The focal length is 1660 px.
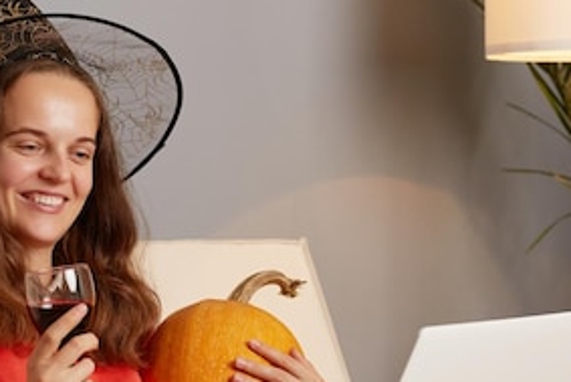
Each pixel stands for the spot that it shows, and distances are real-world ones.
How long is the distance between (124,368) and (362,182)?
131 cm

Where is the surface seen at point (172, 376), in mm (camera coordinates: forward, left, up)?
(1952, 133, -219)

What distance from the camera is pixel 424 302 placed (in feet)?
11.3

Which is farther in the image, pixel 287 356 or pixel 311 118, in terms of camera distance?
pixel 311 118

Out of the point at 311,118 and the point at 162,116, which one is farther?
the point at 311,118

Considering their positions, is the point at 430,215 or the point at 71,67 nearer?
the point at 71,67

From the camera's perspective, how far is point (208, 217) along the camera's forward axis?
2.90 m

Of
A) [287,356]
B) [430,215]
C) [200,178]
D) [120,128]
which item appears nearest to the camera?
[287,356]

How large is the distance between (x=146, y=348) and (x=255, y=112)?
39.9 inches

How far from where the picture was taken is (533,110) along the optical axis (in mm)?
3734

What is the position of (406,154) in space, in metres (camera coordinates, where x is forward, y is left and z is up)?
(3.37, -0.24, 0.07)

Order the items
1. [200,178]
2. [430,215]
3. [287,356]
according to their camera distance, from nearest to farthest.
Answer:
[287,356] < [200,178] < [430,215]

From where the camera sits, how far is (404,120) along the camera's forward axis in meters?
3.36

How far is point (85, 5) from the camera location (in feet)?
8.67

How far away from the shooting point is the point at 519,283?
3708 mm

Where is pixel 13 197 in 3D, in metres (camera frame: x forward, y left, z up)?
(2.00, 0.33, -0.01)

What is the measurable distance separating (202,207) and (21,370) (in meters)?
1.03

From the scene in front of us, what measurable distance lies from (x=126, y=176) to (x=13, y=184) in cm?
27

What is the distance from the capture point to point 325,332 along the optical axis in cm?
259

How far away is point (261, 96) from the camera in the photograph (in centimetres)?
301

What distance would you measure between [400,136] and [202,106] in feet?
1.96

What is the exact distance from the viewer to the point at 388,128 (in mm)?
3324

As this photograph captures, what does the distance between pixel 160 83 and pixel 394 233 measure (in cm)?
119
